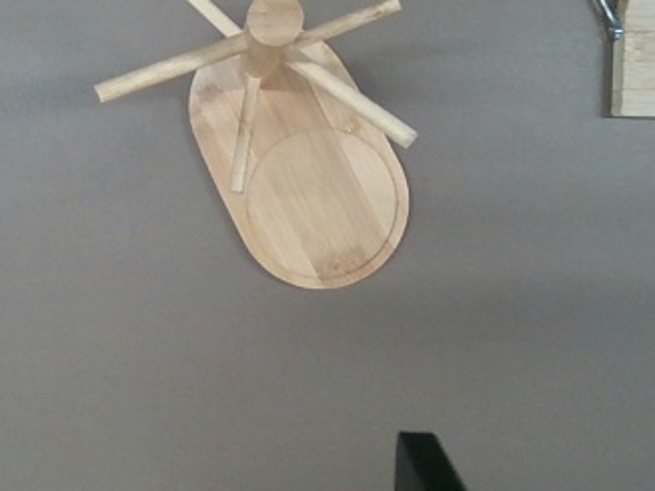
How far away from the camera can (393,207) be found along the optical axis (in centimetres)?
63.1

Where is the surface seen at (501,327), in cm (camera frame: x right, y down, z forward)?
(13.9, 6.6, 66.7)

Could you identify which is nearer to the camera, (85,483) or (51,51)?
(51,51)

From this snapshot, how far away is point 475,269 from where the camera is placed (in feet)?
2.157

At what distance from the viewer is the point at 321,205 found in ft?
2.046

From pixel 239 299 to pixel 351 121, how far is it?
0.169m

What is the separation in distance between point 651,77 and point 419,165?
0.191 metres

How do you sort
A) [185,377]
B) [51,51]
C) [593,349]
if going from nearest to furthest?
[51,51]
[185,377]
[593,349]

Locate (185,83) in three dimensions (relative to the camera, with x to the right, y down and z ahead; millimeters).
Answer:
(-114, -130, 605)

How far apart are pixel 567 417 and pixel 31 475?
1.465 ft

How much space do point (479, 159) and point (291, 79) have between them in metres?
0.166

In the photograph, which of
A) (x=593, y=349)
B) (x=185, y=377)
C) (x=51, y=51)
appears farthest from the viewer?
(x=593, y=349)

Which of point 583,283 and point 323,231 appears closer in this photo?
point 323,231

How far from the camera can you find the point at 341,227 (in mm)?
628

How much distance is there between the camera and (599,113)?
2.144ft

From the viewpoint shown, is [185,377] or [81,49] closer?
[81,49]

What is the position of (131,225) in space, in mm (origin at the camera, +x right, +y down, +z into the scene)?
(-159, -16, 614)

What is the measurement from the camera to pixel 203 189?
0.619 m

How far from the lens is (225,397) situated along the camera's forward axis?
64.5cm

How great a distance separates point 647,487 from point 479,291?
21.9 cm

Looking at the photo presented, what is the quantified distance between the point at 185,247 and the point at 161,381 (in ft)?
0.370

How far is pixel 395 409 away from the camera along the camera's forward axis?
66.5cm

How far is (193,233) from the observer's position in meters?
0.622
